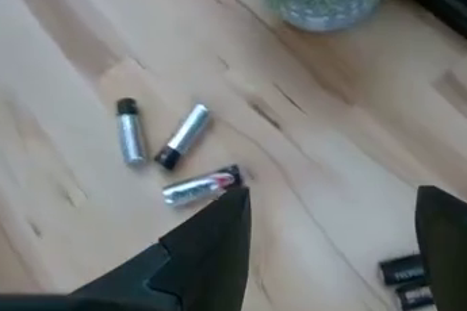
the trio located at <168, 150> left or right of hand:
left
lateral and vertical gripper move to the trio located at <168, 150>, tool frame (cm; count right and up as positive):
-9, -6
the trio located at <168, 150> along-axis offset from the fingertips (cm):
16
